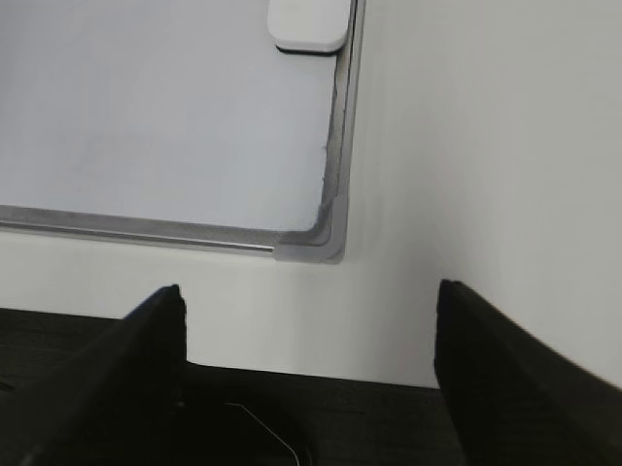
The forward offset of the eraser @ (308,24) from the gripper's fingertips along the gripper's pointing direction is 31.2 centimetres.
